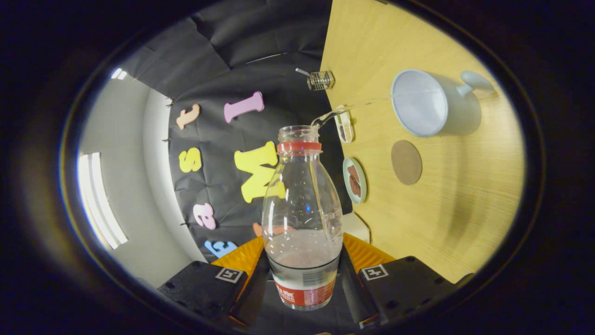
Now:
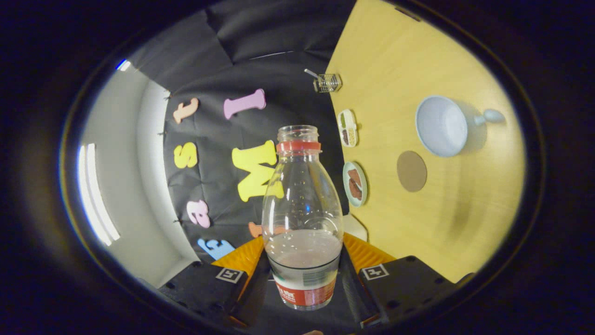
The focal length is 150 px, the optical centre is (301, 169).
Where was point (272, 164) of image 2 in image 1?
[273, 165]
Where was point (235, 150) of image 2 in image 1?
[237, 152]
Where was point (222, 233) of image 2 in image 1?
[228, 234]
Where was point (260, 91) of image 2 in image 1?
[258, 94]
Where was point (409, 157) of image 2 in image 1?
[402, 146]
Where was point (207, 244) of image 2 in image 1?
[214, 245]
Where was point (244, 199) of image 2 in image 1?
[248, 200]
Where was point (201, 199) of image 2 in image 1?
[207, 202]
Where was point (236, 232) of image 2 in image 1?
[241, 233]
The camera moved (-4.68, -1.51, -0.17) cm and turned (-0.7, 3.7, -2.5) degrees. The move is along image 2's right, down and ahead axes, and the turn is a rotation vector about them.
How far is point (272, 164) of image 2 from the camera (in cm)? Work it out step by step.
In image 1: (273, 165)
Lens distortion: small
Without the rotation = (273, 165) rotated by (0.7, -3.7, 2.5) degrees = (263, 162)
Disparity in x = 263 - 272 = -9 px, too small to triangulate
Estimated depth ~ 83.9 cm
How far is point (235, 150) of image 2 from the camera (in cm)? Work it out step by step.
In image 1: (237, 152)
Lens distortion: too large to triangulate
Estimated depth ~ 81.6 cm
